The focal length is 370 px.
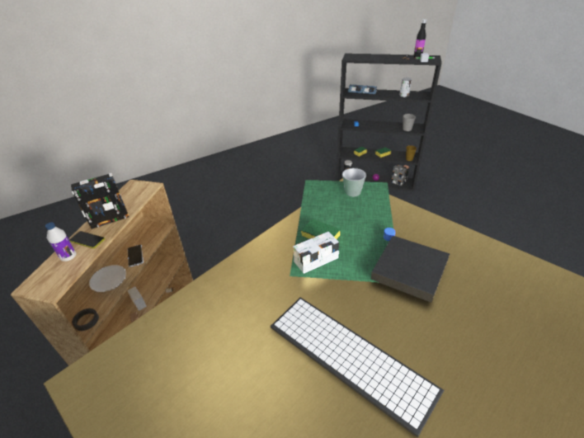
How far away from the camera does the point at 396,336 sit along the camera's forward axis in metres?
0.976

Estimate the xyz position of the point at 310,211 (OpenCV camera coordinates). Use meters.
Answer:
(0.071, -0.027, 1.413)

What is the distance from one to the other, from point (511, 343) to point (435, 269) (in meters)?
0.269

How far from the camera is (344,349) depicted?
0.936m

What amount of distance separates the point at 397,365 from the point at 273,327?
0.330m

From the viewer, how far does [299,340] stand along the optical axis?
3.143ft

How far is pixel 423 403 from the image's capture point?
0.821 metres

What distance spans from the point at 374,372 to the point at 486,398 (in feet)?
0.830

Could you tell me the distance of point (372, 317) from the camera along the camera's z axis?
102.7cm

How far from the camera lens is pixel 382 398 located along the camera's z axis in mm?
832

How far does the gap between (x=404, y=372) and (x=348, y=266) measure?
0.384 m

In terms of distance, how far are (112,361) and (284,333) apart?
18.00 inches

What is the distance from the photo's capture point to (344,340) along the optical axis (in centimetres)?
95.4

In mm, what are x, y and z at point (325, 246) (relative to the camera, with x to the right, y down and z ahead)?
(105, 87, 1156)

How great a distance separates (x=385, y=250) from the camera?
1184mm

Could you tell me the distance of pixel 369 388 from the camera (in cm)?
85.3

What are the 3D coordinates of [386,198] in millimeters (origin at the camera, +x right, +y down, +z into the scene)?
(373, -79, 1462)

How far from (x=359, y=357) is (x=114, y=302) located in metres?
1.188
